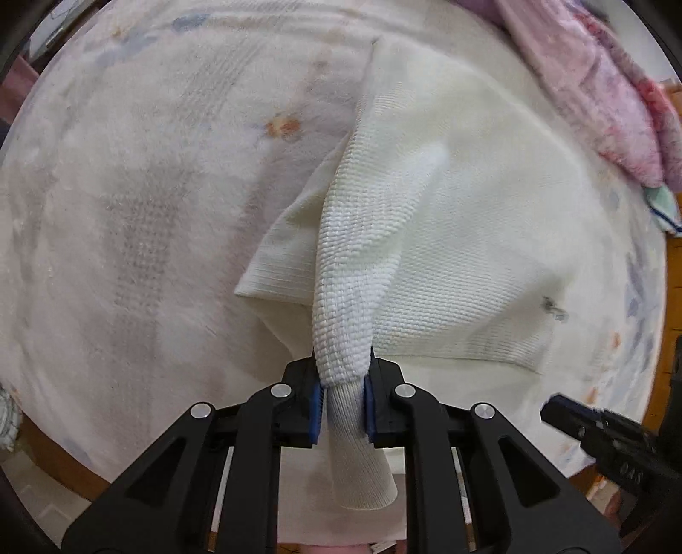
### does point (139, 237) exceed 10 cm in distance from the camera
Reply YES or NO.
YES

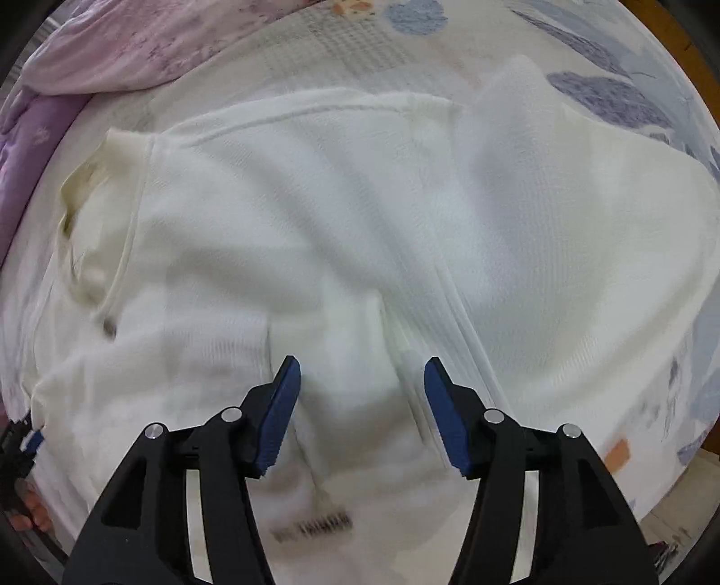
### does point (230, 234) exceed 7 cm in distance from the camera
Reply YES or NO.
YES

